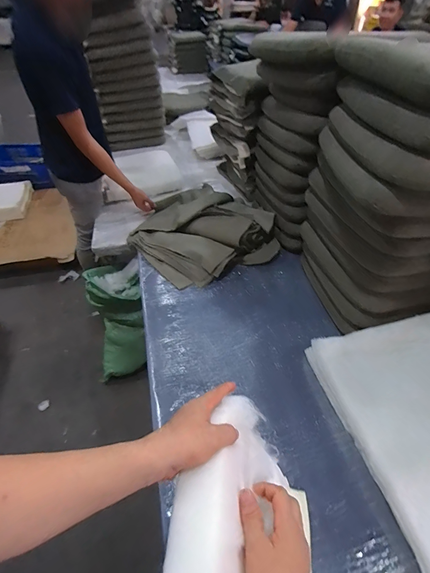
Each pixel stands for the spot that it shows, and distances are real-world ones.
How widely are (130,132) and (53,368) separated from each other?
5.328 feet

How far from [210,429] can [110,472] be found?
123 millimetres

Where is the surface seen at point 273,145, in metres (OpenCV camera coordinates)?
(0.224, -0.541, 1.182)

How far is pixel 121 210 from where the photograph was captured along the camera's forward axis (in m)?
1.579

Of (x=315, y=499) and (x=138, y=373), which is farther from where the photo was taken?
(x=138, y=373)

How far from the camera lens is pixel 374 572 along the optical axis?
1.885 ft

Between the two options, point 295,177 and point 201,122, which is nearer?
point 295,177

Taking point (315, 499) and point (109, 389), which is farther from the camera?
point (109, 389)

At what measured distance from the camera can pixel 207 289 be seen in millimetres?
1121

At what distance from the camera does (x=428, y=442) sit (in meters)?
0.667

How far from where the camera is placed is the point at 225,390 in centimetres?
47.3

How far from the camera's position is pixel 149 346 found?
3.129 feet

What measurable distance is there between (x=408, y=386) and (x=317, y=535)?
393mm

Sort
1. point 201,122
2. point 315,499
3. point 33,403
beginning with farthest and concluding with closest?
point 201,122 → point 33,403 → point 315,499

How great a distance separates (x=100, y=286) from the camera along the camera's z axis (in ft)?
4.543

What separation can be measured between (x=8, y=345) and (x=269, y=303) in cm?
160.0

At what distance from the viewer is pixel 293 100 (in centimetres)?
100.0

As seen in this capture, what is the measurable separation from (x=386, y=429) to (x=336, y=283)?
43.4 centimetres

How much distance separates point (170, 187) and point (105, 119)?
0.829m

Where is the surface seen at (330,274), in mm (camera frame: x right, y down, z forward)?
(379, -39, 1009)

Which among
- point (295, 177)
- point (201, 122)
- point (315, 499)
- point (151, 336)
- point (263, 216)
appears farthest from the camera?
point (201, 122)

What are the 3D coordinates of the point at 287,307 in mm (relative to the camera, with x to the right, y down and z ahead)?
(246, 71, 1045)

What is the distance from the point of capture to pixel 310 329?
3.170 feet
